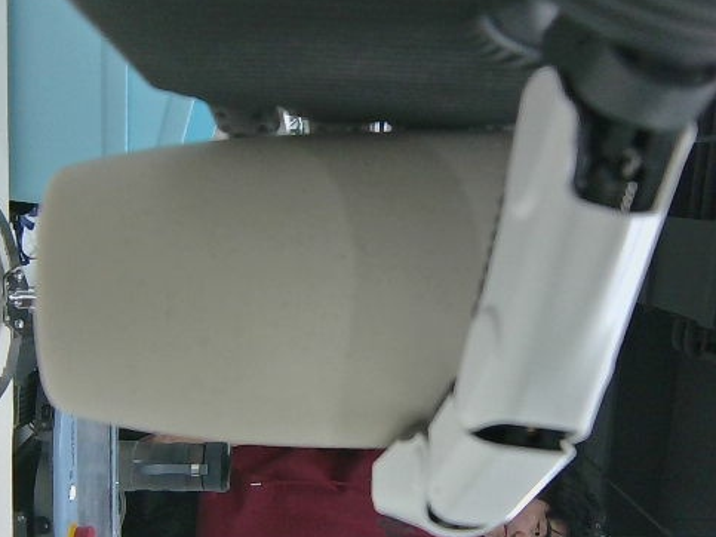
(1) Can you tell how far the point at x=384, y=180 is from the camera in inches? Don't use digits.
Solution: four inches
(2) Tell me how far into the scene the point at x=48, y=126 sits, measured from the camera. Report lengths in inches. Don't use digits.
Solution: twenty-one inches
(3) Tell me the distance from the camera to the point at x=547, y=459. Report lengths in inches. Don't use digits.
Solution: four inches
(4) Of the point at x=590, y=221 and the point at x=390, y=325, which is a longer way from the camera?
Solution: the point at x=390, y=325
